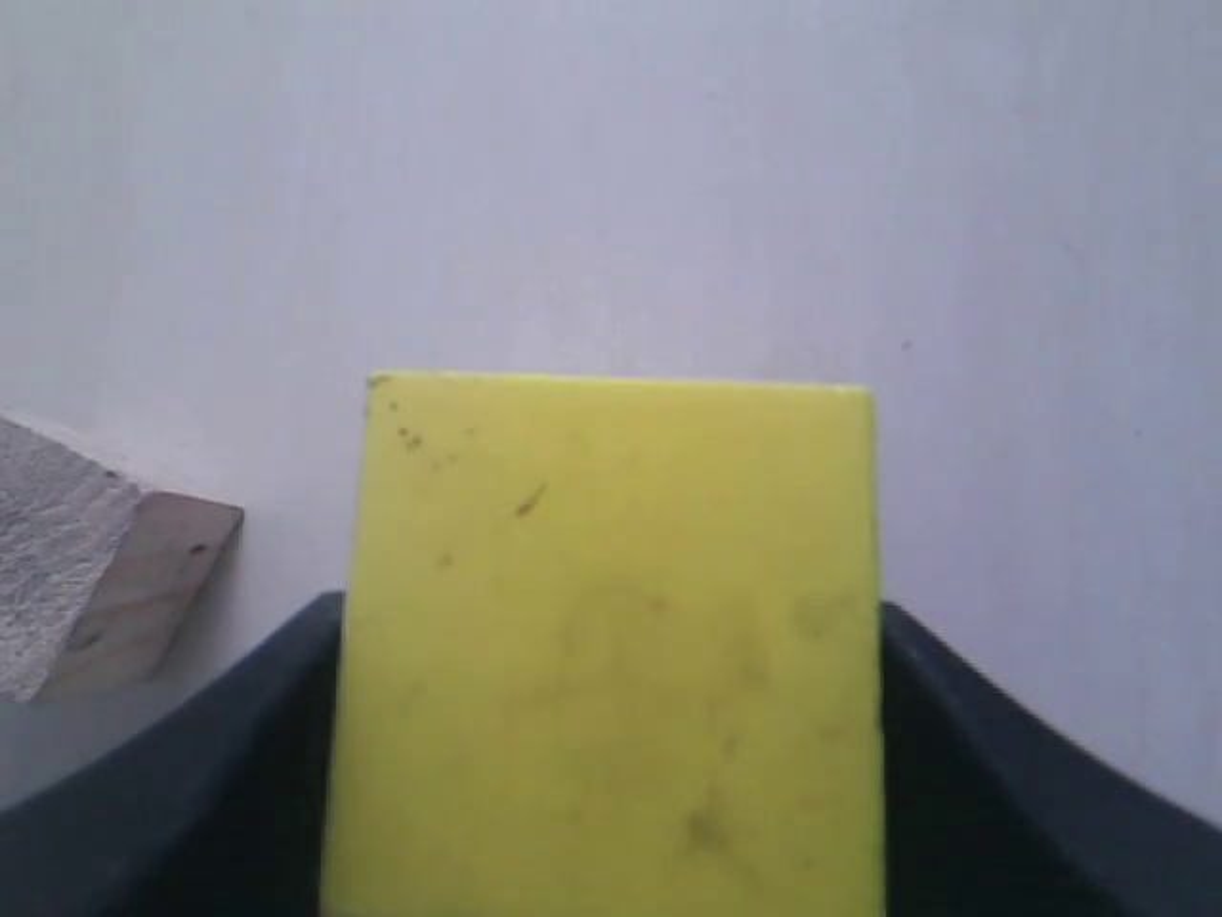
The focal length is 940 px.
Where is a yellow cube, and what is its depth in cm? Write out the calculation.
Pixel: (608, 673)
Edge pixels: (344, 644), (877, 644)
Size in pixels = 877 − 344 = 533 px
Real size ≈ 5.5 cm
Depth = focal length × real size / size in pixels = 940 × 5.5 / 533 = 9.7 cm
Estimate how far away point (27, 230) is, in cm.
26.4
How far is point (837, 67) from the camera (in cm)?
26.9
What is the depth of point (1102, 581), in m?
0.240
